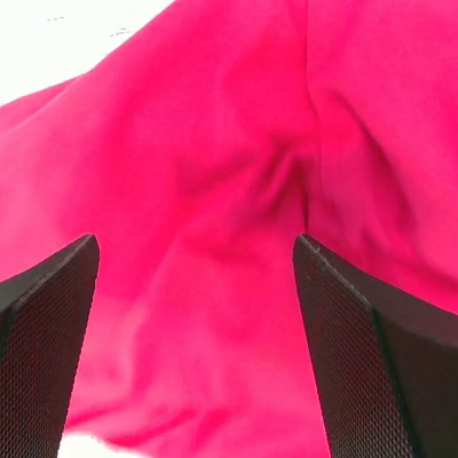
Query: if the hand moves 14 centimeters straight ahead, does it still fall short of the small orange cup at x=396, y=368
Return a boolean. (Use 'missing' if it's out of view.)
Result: missing
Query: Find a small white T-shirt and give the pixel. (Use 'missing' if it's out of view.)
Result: missing
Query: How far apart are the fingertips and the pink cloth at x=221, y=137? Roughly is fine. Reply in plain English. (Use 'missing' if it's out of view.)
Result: Something like 6 centimeters.
